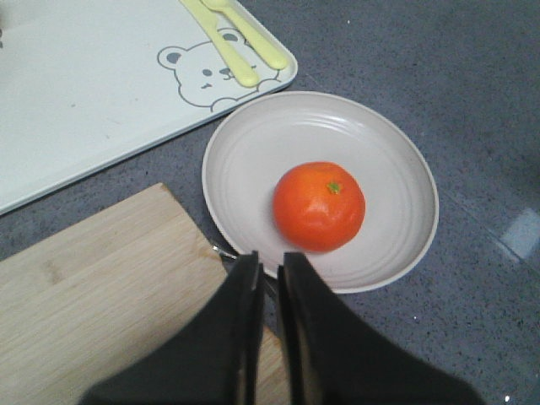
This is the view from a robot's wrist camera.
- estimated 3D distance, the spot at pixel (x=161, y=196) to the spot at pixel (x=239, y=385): 265 mm
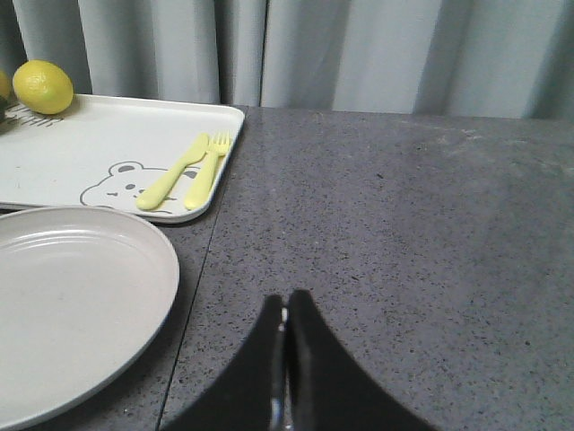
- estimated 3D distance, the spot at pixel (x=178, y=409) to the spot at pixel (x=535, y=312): 265 mm
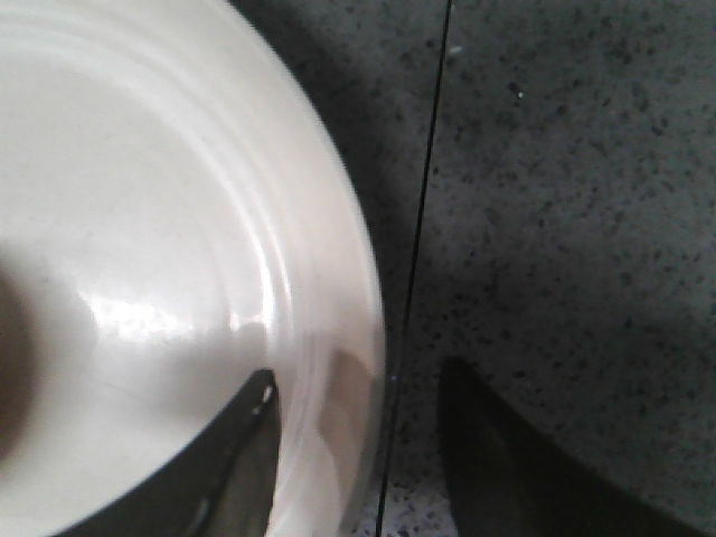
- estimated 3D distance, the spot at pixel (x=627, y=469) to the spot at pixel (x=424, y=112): 105 mm
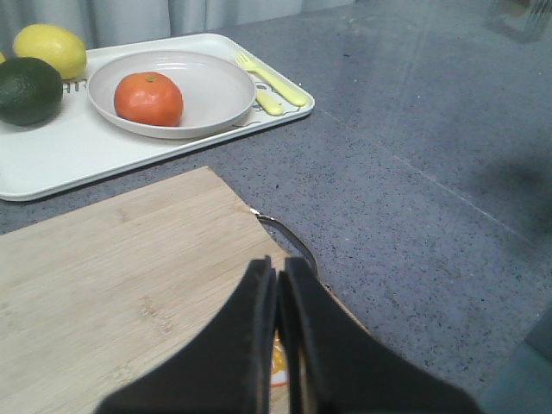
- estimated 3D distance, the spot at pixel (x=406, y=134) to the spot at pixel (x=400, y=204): 142 mm
